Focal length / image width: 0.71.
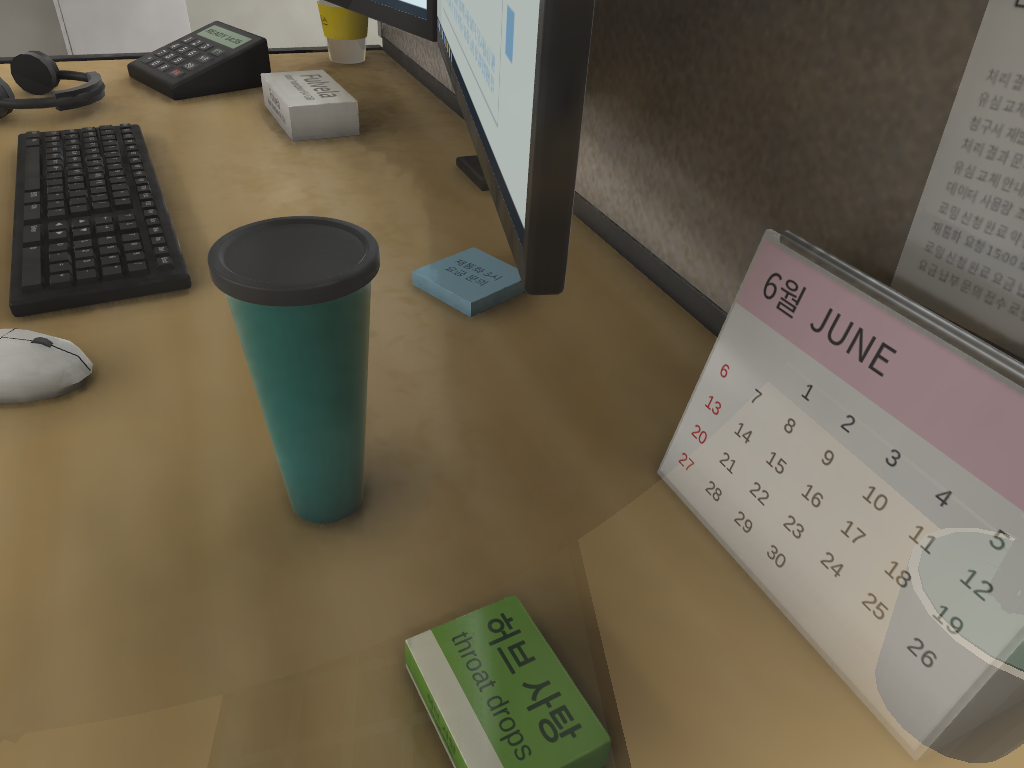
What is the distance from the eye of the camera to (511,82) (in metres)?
0.357

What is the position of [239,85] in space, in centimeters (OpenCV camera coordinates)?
(-41.5, -45.5, 112.8)

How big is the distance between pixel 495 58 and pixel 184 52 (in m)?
0.945

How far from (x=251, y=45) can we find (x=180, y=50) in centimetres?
12.1

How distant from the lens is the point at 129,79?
45.37 inches

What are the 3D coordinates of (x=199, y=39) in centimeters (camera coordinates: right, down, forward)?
(-49.2, -54.2, 116.5)

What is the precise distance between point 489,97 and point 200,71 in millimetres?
840

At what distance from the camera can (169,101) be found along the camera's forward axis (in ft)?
3.517

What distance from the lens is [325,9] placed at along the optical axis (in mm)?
1248

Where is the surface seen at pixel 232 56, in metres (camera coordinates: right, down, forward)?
(-0.416, -0.488, 1.102)

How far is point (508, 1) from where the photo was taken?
1.160 ft

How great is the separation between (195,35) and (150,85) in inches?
5.21

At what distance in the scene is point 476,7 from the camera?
18.27 inches

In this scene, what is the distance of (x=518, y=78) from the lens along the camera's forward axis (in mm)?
339

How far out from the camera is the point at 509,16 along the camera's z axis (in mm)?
353

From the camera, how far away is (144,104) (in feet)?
3.459

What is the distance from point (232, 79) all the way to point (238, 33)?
96mm
